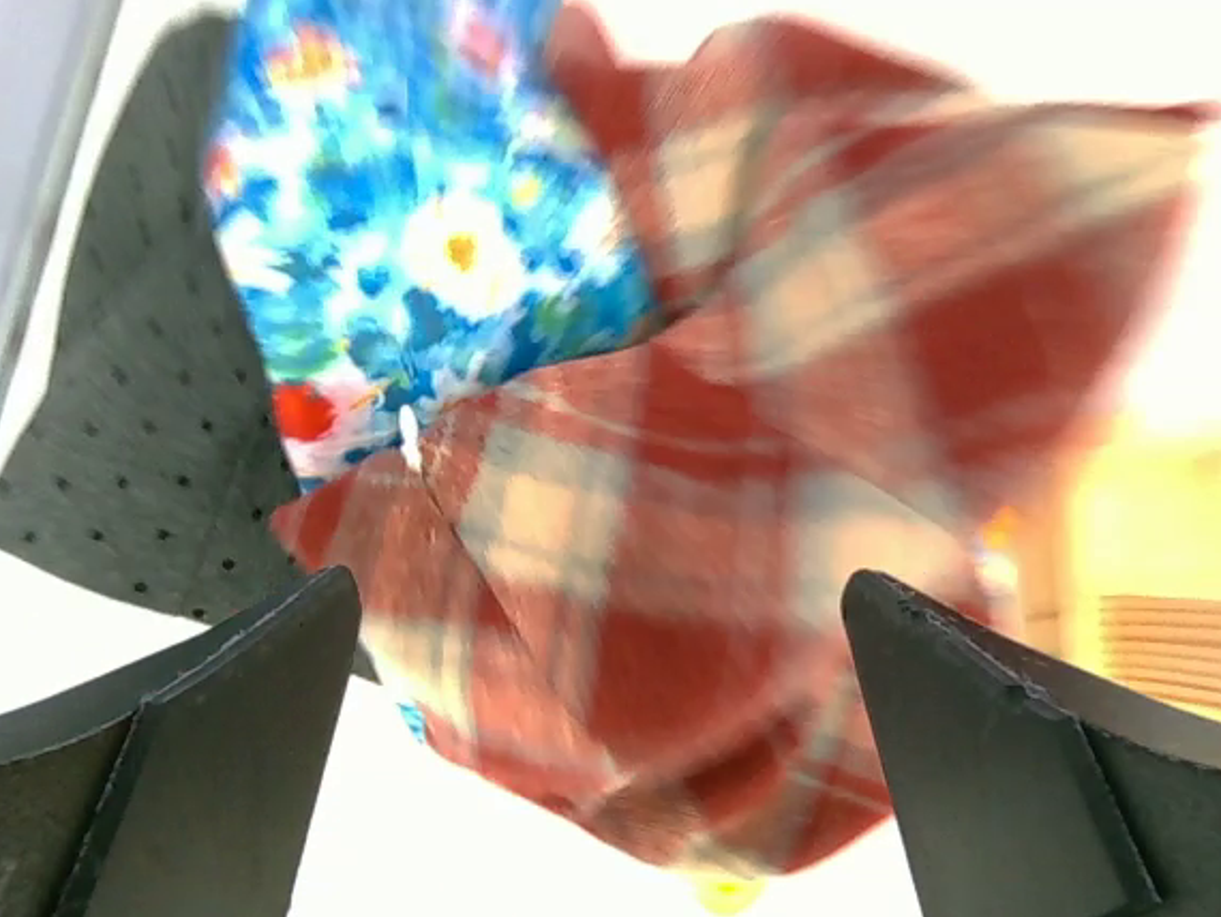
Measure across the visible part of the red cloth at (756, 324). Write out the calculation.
Physical size ≈ 25.6 cm
Edge pixels: (516, 791), (895, 56)
Size in the image = √((895 - 516)² + (791 - 56)²) = 827 px
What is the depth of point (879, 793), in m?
0.366
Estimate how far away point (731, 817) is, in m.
0.345
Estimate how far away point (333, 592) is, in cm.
13.6
